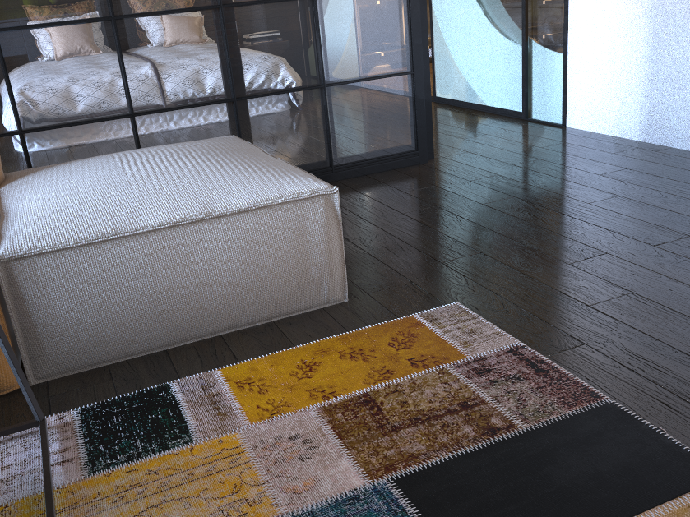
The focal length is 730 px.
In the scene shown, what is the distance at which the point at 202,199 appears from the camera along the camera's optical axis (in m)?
1.92

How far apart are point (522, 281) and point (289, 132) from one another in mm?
1514

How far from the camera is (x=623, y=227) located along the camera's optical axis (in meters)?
2.47

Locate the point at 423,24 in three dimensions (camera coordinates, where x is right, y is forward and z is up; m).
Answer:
(0.36, 3.42, 1.09)

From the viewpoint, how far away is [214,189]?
6.48 ft

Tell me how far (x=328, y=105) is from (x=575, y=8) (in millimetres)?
1484

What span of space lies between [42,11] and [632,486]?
257 centimetres

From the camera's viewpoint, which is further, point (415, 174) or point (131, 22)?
point (415, 174)

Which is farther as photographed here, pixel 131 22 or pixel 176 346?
pixel 131 22

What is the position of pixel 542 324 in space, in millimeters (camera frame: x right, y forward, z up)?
(504, 1863, -168)

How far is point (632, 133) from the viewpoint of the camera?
363 cm

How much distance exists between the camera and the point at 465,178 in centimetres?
325

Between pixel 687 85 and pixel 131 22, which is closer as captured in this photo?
pixel 131 22

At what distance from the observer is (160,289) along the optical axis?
6.03ft

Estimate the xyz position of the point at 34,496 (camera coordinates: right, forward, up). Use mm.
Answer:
(-589, 1369, -452)

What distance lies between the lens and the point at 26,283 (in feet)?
5.65

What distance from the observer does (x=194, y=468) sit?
1407mm

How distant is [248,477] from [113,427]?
382 mm

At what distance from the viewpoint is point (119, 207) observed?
1.89m

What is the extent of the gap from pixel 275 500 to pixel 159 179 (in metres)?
1.07

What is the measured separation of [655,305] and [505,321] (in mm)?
396

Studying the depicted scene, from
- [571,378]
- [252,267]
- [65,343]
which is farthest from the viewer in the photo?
[252,267]

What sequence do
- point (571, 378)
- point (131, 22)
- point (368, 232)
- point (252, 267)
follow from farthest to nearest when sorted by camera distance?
point (131, 22) → point (368, 232) → point (252, 267) → point (571, 378)
